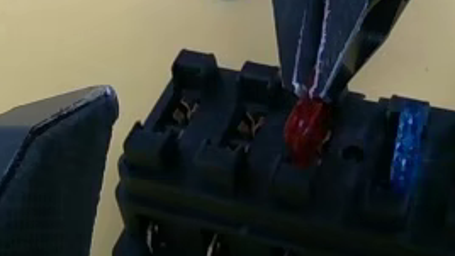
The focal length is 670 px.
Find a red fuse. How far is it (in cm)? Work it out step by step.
Location: (308, 124)
Edge pixels: (292, 160), (320, 98)
Apparent size = √((320 − 292)² + (160 − 98)²) = 68 px
True size ≈ 1.3 cm
Depth = focal length × true size / apparent size = 670 × 1.3 / 68 = 12.8 cm
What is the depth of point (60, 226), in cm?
8.0
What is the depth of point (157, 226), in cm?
14.0
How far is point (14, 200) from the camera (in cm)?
6.9
